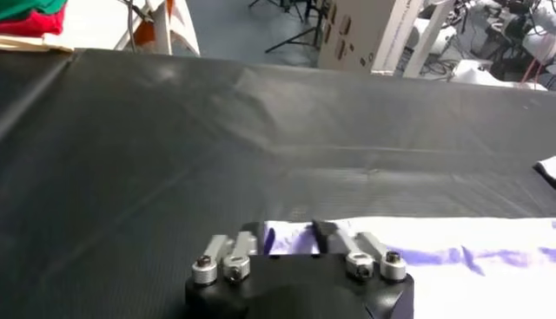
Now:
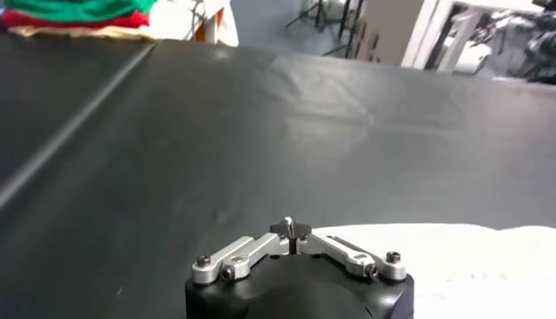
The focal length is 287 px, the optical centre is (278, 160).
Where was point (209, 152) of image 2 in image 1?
[147, 260]
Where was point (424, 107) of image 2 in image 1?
[435, 137]
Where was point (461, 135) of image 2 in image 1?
[487, 178]
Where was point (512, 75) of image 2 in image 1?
[475, 55]
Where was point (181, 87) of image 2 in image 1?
[105, 132]
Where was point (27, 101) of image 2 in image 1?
out of view
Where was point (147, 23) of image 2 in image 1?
[55, 29]
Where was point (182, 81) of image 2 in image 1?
[109, 120]
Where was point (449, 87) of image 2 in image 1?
[456, 101]
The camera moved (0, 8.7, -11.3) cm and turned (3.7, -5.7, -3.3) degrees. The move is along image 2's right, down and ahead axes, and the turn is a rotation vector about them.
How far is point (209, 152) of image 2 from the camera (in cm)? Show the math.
Same point in image 1: (147, 260)
Lens distortion: small
Corrected for the turn = (147, 260) rotated by (-3.7, 5.7, 3.3) degrees = (172, 270)
Disparity in y = 270 − 152 = 118 px
Pixels from centre = 270 − 160 = 110 px
Depth = (focal length × move down − pixels from centre × move ahead) / disparity = (287 × 8.7 − 110 × (-11.3)) / 118 = (2496.9 − (-1243)) / 118 = 3739.9 / 118 = 31.7 cm
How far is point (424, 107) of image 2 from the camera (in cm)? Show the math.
Same point in image 1: (435, 137)
Lens distortion: small
Corrected for the turn = (435, 137) rotated by (-3.7, 5.7, 3.3) degrees = (475, 165)
Disparity in y = 165 − 107 = 58 px
Pixels from centre = 165 − 160 = 5 px
Depth = (focal length × move down − pixels from centre × move ahead) / disparity = (287 × 8.7 − 5 × (-11.3)) / 58 = (2496.9 − (-56.5)) / 58 = 2553.4 / 58 = 44.0 cm
